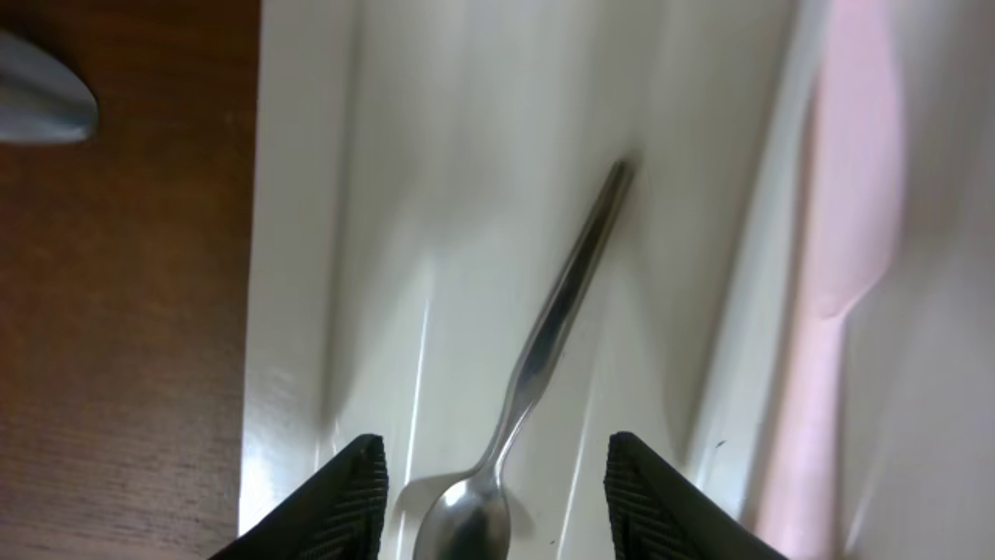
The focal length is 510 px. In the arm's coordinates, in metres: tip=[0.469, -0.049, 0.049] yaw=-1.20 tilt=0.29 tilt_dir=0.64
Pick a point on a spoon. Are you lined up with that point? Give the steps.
Spoon: at (464, 531)
Going straight down, the gripper lands at: (509, 372)
Gap right in the picture ≈ -0.012 m
Gap up in the picture ≈ -0.051 m
Picture right, in the arm's axes = (cos(yaw), sin(yaw)) = (cos(-1.20), sin(-1.20)) = (0.362, -0.932)
Picture up, in the arm's axes = (-sin(yaw), cos(yaw)) = (0.932, 0.362)
Move = gap right · picture right + gap up · picture up = -0.012 · (0.362, -0.932) + (-0.051) · (0.932, 0.362) = (-0.052, -0.007) m
Goal = tip + move = (0.469, -0.049) + (-0.052, -0.007) = (0.417, -0.056) m
Length of the move = √((-0.052)² + (-0.007)²) = 0.052 m
Lined up (within 0.02 m)? 0.052 ≥ 0.02, so no
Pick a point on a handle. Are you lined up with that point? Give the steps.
Handle: at (551, 332)
Going straight down, the gripper lands at: (509, 372)
Gap right in the picture ≈ 0.012 m
Gap up in the picture ≈ 0.011 m
Picture right, in the arm's axes = (cos(yaw), sin(yaw)) = (cos(-1.20), sin(-1.20)) = (0.362, -0.932)
Picture up, in the arm's axes = (-sin(yaw), cos(yaw)) = (0.932, 0.362)
Move = gap right · picture right + gap up · picture up = 0.012 · (0.362, -0.932) + 0.011 · (0.932, 0.362) = (0.015, -0.007) m
Goal = tip + move = (0.469, -0.049) + (0.015, -0.007) = (0.484, -0.056) m
Length of the move = √(0.015² + (-0.007)²) = 0.017 m
Lined up (within 0.02 m)? 0.017 < 0.02, so yes
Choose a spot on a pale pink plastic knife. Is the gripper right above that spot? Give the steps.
Pale pink plastic knife: at (851, 196)
Going straight down, the gripper lands at: (509, 372)
Gap right in the picture ≈ 0.085 m
Gap up in the picture ≈ 0.050 m
Picture right, in the arm's axes = (cos(yaw), sin(yaw)) = (cos(-1.20), sin(-1.20)) = (0.362, -0.932)
Picture up, in the arm's axes = (-sin(yaw), cos(yaw)) = (0.932, 0.362)
Move = gap right · picture right + gap up · picture up = 0.085 · (0.362, -0.932) + 0.050 · (0.932, 0.362) = (0.077, -0.061) m
Goal = tip + move = (0.469, -0.049) + (0.077, -0.061) = (0.546, -0.110) m
Length of the move = √(0.077² + (-0.061)²) = 0.098 m
Lined up (within 0.02 m)? 0.098 ≥ 0.02, so no
